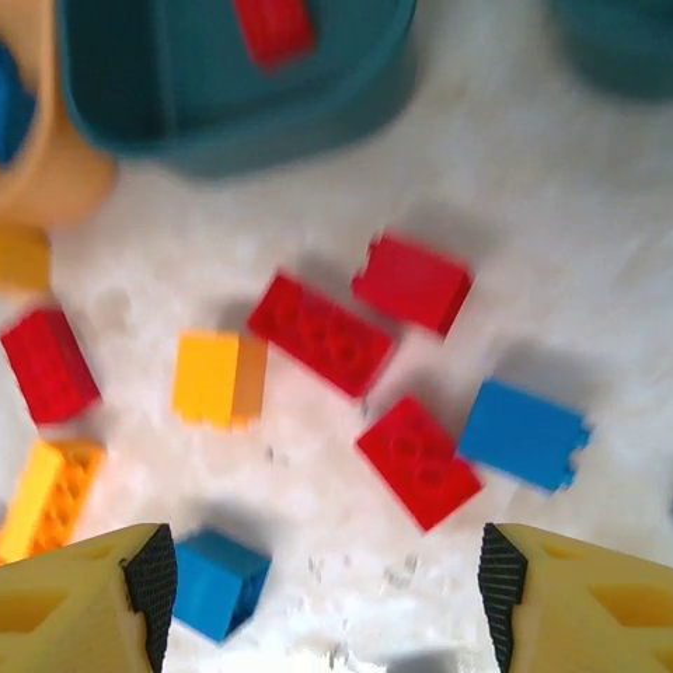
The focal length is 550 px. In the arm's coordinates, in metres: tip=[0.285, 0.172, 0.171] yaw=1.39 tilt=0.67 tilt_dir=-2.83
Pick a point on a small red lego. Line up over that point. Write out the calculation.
Small red lego: at (417, 286)
Spot straight below the gripper: (444, 471)
Error right in the picture: about -0.007 m
Error up in the picture: about 0.074 m
Picture right, in the arm's axes = (cos(yaw), sin(yaw)) = (cos(1.39), sin(1.39)) = (0.180, 0.984)
Picture up, in the arm's axes = (-sin(yaw), cos(yaw)) = (-0.984, 0.180)
Move = error right * picture right + error up * picture up = -0.007 * (0.180, 0.984) + 0.074 * (-0.984, 0.180) = (-0.074, 0.006) m
Target = tip + move = (0.285, 0.172) + (-0.074, 0.006) = (0.211, 0.178) m
Distance to move = sqrt((-0.074)^2 + 0.006^2) = 0.074 m
Already lined up (within 0.02 m)? 0.074 >= 0.02, so no
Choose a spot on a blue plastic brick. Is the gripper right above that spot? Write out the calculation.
Blue plastic brick: at (519, 433)
Spot straight below the gripper: (444, 471)
Error right in the picture: about 0.030 m
Error up in the picture: about 0.016 m
Picture right, in the arm's axes = (cos(yaw), sin(yaw)) = (cos(1.39), sin(1.39)) = (0.180, 0.984)
Picture up, in the arm's axes = (-sin(yaw), cos(yaw)) = (-0.984, 0.180)
Move = error right * picture right + error up * picture up = 0.030 * (0.180, 0.984) + 0.016 * (-0.984, 0.180) = (-0.010, 0.032) m
Target = tip + move = (0.285, 0.172) + (-0.010, 0.032) = (0.275, 0.204) m
Distance to move = sqrt((-0.010)^2 + 0.032^2) = 0.034 m
Lined up (within 0.02 m)? 0.034 >= 0.02, so no
